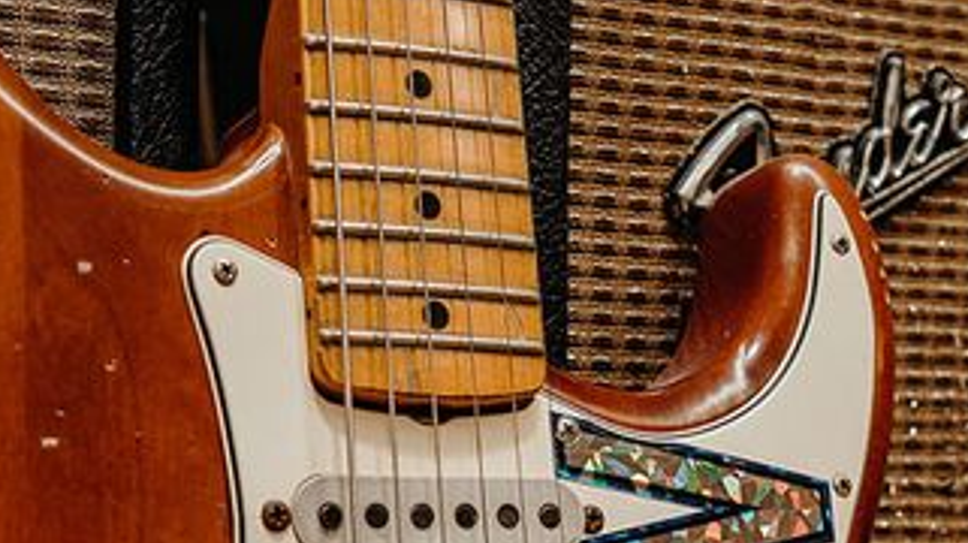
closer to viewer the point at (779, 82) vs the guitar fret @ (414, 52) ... guitar fret @ (414, 52)
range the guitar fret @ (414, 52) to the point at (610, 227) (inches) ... 4.8
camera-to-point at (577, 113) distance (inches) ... 31.7
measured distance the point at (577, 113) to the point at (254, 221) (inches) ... 6.6
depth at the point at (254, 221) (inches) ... 26.4
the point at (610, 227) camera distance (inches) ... 32.0
